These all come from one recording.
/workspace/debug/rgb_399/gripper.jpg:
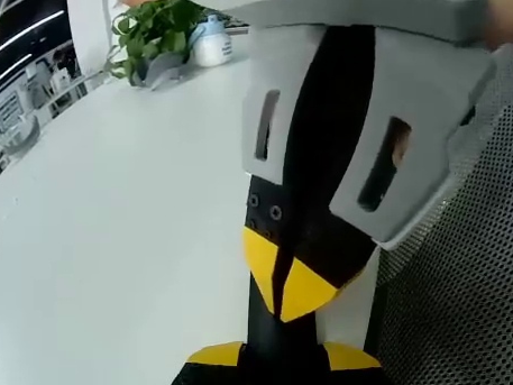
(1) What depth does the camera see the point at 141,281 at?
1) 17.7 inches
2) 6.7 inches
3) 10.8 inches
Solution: 2
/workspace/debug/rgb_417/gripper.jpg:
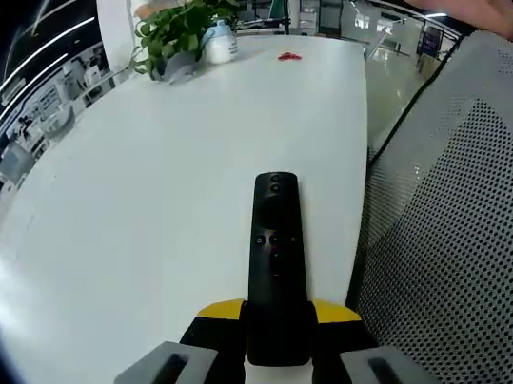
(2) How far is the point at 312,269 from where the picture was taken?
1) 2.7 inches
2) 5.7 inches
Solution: 2
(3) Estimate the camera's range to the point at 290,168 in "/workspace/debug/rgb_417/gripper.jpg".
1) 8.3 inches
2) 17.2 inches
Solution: 1
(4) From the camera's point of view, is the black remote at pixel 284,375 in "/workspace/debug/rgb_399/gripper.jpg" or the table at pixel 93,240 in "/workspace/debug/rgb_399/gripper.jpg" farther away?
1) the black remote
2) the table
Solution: 2
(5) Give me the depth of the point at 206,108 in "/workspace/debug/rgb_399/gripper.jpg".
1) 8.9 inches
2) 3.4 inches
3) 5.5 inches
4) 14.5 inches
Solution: 4
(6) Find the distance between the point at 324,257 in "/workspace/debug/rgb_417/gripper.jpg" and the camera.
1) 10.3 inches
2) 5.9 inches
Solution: 2
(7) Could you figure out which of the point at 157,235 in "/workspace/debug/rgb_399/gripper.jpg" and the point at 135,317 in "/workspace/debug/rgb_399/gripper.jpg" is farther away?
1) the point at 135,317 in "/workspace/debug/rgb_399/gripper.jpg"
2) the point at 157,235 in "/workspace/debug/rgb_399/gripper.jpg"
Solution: 2
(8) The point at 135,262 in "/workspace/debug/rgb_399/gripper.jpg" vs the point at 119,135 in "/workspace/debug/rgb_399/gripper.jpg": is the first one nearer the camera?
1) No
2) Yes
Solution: 2
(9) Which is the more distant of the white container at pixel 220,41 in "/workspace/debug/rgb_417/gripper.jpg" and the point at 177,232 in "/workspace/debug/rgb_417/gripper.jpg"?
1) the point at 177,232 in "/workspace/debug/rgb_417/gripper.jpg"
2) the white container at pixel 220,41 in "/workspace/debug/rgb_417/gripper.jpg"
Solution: 2
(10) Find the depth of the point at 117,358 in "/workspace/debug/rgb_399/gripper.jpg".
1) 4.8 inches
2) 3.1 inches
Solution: 1
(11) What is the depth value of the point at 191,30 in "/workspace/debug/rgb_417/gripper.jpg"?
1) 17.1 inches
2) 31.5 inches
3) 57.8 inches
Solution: 1
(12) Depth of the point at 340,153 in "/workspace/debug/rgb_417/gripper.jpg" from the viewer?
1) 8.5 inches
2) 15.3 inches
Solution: 1
